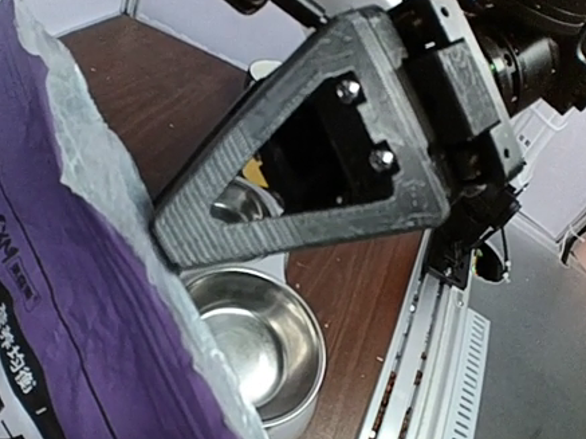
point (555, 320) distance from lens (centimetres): 61.5
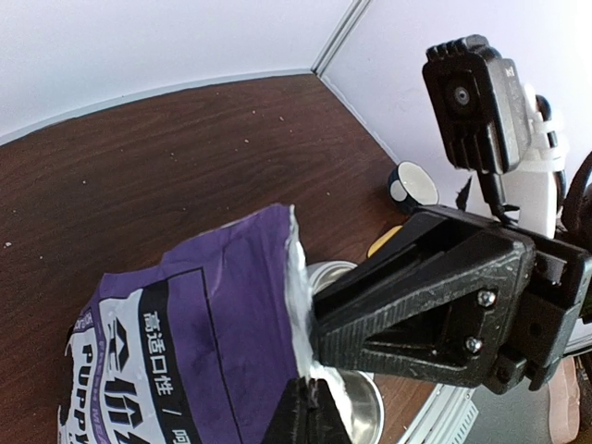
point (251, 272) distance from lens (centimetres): 11.2
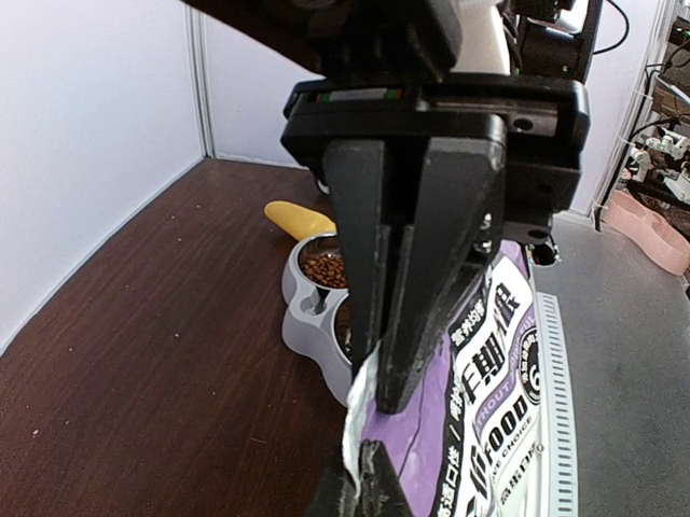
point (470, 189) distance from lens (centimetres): 8.7
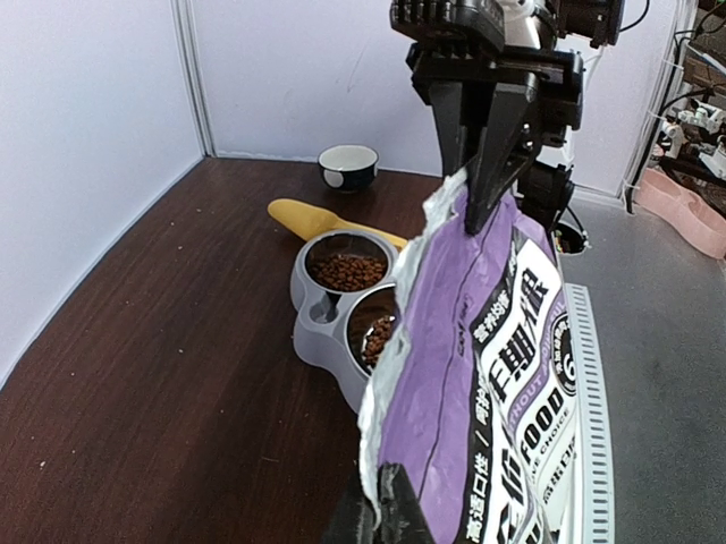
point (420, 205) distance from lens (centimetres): 68.2
